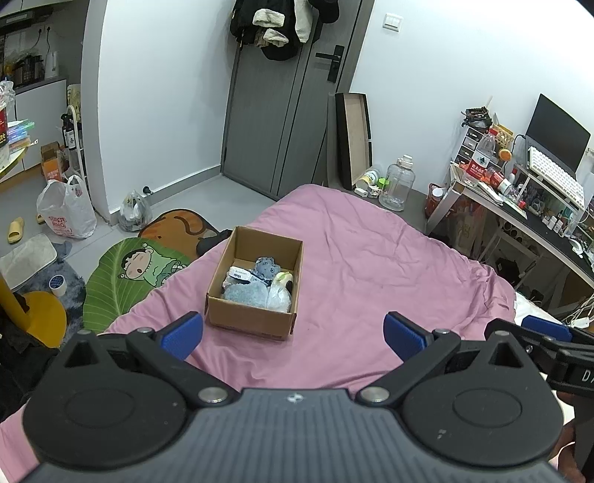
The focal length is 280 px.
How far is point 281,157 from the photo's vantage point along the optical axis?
1.658 m

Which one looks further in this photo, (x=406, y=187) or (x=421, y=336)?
(x=406, y=187)

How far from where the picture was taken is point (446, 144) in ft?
3.697

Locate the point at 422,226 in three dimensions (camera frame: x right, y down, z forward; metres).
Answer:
(0.518, -0.082, 1.028)

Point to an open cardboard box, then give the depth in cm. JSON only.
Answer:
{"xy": [256, 316], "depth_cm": 45.6}

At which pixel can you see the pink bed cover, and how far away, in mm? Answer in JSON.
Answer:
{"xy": [371, 260], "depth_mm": 741}

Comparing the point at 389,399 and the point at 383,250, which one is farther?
the point at 383,250

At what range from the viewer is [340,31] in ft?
3.566

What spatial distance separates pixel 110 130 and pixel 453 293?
60.32 inches

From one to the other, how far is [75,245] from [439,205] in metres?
1.710

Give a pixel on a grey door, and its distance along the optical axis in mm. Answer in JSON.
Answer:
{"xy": [282, 112], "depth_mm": 1499}

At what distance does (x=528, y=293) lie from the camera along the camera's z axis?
1.020 m

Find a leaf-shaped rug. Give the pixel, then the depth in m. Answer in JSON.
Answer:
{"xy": [137, 275], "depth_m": 1.080}

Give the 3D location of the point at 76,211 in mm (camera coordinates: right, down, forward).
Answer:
(-1050, -173, 1017)

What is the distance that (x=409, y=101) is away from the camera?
3.699 ft

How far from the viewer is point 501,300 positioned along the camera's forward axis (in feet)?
2.239

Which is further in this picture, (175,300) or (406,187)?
(406,187)

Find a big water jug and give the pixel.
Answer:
(399, 182)

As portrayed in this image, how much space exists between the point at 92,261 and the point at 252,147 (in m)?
1.205

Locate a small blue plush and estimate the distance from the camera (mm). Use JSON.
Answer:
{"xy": [266, 266], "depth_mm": 611}

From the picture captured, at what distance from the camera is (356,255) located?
74.7 cm

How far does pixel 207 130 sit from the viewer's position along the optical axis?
1.620 m

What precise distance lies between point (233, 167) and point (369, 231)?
1349 mm
